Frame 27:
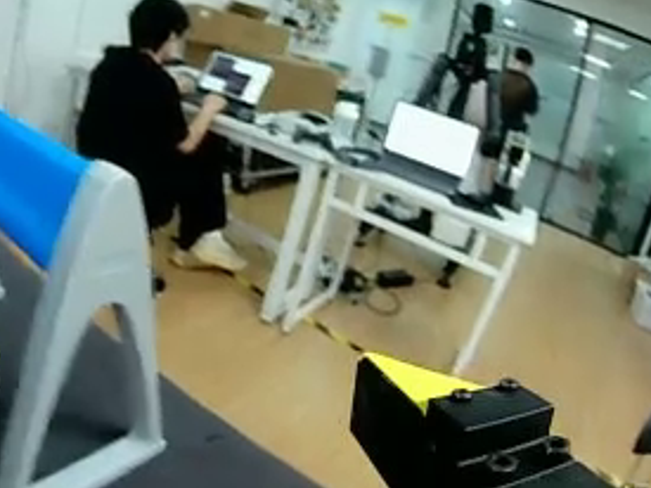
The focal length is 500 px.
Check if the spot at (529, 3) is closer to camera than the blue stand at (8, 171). no
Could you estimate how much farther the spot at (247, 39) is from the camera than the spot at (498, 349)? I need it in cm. 101
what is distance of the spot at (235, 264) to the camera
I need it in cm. 230
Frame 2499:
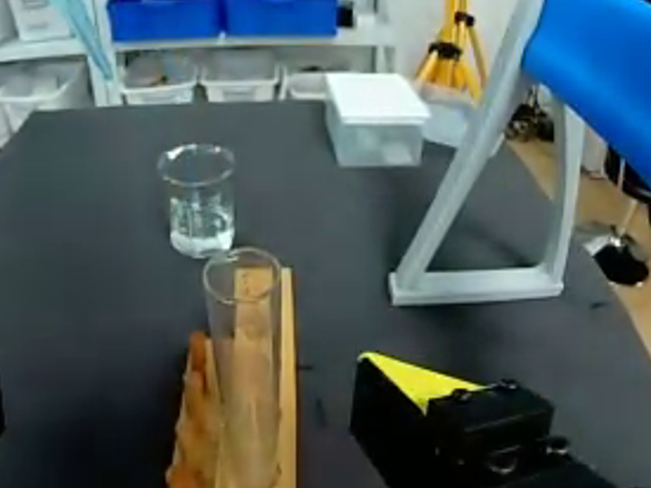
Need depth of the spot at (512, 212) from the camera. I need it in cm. 52
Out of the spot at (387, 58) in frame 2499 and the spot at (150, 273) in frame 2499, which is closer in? spot at (150, 273) in frame 2499
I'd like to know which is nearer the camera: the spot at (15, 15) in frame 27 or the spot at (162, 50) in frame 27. spot at (162, 50) in frame 27
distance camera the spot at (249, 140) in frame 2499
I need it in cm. 61
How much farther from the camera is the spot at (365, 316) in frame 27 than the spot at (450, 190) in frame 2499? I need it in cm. 205
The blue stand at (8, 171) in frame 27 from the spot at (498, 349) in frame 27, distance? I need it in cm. 250
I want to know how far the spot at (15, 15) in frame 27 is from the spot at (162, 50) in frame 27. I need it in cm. 122
